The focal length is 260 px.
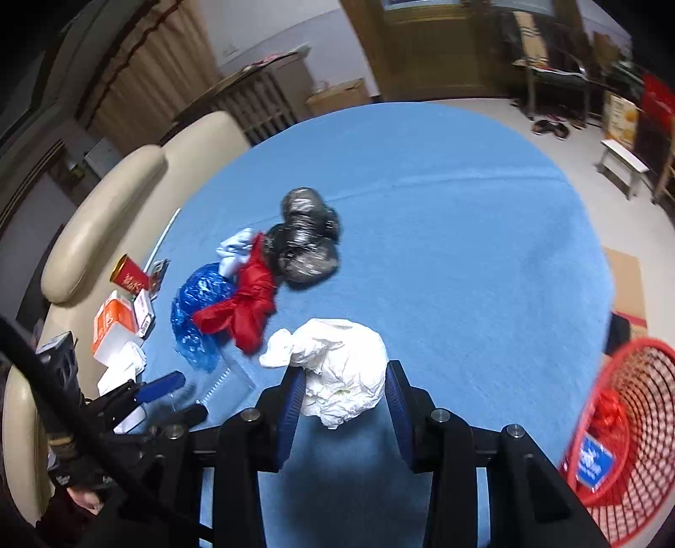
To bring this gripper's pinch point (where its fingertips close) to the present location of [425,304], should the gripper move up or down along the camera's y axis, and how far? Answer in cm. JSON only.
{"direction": "up", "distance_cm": 3.1}

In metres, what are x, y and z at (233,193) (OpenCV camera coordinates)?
(-0.225, -0.219, 0.480)

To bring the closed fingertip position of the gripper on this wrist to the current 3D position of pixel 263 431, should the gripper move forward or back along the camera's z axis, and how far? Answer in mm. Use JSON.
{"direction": "back", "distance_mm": 59}

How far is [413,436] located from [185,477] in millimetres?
67

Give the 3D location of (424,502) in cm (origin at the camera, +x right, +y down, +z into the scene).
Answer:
(5.5, 13.5, 12.5)

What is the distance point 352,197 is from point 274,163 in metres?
0.274

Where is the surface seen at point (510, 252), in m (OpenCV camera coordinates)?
(0.151, -0.040, 0.193)

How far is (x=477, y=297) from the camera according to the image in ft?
0.613

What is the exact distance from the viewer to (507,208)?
21.8cm

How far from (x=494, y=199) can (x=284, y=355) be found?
0.850 feet

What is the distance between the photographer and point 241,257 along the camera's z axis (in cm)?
26.3

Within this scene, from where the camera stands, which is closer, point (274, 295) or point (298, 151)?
point (274, 295)

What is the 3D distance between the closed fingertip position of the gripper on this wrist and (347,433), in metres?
0.076

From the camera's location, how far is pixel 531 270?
17.7cm

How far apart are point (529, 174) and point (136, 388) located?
494 millimetres

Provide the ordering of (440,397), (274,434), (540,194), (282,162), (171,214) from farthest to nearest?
(171,214) > (282,162) > (540,194) > (440,397) > (274,434)

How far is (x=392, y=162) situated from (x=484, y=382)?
303mm

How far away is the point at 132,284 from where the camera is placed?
15.49 inches

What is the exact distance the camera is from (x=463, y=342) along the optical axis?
0.175 m

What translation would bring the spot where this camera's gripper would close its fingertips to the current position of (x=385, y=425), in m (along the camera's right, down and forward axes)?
(0.030, 0.054, 0.036)

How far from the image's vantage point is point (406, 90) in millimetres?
1759

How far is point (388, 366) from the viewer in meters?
0.112

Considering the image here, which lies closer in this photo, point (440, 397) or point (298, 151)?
point (440, 397)

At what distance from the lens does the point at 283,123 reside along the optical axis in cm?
168.7

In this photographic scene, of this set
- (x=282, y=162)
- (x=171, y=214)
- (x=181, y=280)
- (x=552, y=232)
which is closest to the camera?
(x=552, y=232)

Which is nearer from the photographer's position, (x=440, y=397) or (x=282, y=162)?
(x=440, y=397)

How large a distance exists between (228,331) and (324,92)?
226.7cm
